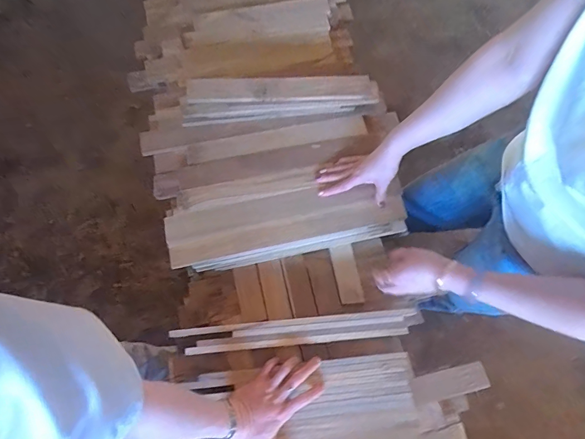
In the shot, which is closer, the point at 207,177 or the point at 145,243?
the point at 207,177

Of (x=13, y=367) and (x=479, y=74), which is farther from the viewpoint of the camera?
(x=479, y=74)

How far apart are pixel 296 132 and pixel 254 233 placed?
22.8 cm

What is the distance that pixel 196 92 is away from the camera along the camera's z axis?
2.214 ft

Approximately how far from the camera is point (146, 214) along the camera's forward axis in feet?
4.462

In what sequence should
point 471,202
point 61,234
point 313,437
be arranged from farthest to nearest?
point 61,234
point 471,202
point 313,437

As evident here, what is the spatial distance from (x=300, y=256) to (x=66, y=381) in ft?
1.654

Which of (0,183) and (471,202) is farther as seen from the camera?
(0,183)

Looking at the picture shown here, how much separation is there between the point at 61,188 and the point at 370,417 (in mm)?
1397

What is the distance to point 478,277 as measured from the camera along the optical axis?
0.505 meters

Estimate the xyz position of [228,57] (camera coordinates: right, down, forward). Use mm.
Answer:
(-132, -332, 745)

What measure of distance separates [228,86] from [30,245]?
107.8 centimetres

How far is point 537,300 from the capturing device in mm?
469

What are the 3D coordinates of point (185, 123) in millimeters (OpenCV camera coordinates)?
(-201, -179, 683)

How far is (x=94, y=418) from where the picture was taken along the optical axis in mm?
292

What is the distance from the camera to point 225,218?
0.641 metres

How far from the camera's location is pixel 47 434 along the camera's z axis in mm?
245

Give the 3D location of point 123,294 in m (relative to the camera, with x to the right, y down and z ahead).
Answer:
(-0.583, 0.261, 1.260)

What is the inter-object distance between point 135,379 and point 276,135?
0.495m

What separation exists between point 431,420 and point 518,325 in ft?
2.458

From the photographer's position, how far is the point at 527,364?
3.885 ft

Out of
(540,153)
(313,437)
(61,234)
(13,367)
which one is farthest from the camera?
(61,234)

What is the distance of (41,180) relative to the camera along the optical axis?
1.424 m
